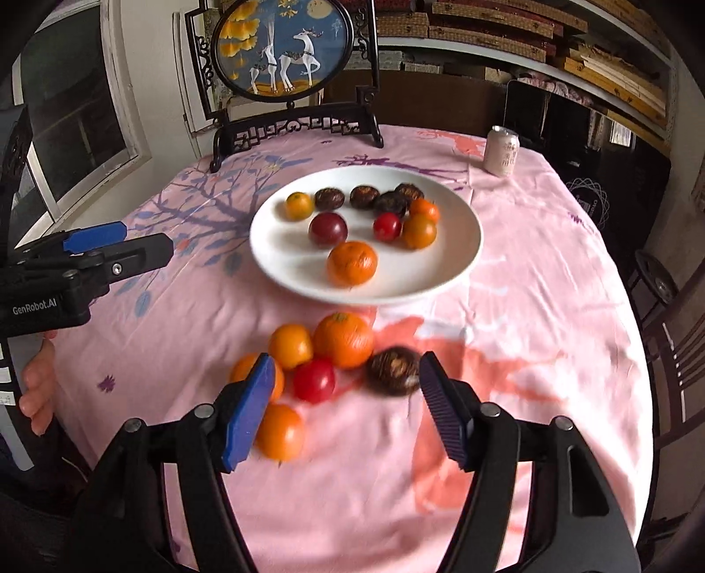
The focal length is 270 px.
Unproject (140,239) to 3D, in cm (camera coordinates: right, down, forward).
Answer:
(-10.5, -2.5, 10.6)

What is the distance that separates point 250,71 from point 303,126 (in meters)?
0.190

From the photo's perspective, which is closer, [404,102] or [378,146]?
[378,146]

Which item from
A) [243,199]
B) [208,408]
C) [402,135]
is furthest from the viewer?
[402,135]

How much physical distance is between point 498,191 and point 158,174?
4.890ft

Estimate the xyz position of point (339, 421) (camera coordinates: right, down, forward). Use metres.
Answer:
(-0.007, 0.095, 0.177)

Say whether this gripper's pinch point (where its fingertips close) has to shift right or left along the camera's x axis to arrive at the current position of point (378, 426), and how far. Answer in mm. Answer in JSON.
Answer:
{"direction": "right", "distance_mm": 20}

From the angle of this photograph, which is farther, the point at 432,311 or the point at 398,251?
the point at 398,251

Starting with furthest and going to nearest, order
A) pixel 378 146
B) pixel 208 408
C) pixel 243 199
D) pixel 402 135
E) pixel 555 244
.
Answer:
pixel 402 135 > pixel 378 146 > pixel 243 199 > pixel 555 244 > pixel 208 408

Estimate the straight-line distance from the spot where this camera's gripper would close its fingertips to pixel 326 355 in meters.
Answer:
0.063

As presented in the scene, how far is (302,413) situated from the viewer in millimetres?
182

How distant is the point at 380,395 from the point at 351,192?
255 mm

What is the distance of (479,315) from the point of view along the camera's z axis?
0.749 feet

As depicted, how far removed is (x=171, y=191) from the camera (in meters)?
0.469

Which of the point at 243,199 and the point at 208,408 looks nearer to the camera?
the point at 208,408

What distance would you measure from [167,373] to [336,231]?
217mm

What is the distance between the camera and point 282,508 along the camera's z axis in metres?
0.132

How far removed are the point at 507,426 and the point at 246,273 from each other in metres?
0.278

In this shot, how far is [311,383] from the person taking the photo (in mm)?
176

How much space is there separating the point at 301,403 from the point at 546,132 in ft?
4.174

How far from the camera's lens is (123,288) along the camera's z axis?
0.916 ft

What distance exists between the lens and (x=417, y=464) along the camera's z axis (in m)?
0.151

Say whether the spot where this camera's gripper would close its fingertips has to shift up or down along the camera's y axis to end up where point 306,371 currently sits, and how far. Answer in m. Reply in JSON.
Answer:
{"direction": "down", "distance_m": 0.022}

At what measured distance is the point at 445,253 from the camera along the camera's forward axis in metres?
0.274

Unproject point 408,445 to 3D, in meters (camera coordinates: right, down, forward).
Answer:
(0.041, 0.109, 0.162)

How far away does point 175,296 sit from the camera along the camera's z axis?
0.266 metres

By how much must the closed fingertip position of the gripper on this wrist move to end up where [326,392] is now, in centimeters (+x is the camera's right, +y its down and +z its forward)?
(-1.6, 3.6, 4.7)
